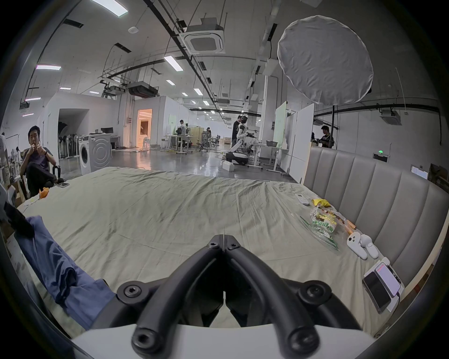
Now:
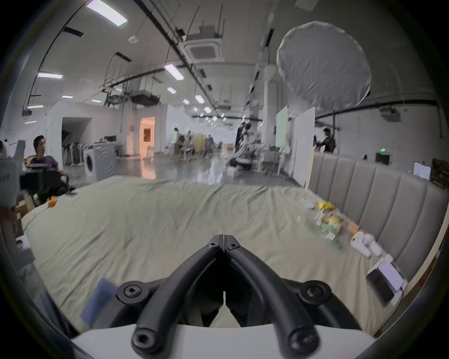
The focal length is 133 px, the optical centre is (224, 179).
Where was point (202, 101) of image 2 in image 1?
[201, 94]
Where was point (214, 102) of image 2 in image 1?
[213, 96]
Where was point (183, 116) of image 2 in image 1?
[181, 108]
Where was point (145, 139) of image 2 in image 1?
[142, 132]
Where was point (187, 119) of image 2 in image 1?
[185, 111]
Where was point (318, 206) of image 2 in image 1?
[314, 202]
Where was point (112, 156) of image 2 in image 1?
[108, 147]
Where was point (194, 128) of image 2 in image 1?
[192, 121]
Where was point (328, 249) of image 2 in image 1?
[322, 247]
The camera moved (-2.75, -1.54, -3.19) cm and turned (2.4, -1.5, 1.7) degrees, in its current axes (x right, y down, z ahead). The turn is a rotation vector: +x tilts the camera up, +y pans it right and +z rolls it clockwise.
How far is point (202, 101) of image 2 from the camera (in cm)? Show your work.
In image 1: (201, 94)
Lens distortion: too large to triangulate
Depth: about 690.0 cm
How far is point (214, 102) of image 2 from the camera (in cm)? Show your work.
In image 1: (213, 96)
Lens distortion: too large to triangulate
Depth: about 717.2 cm
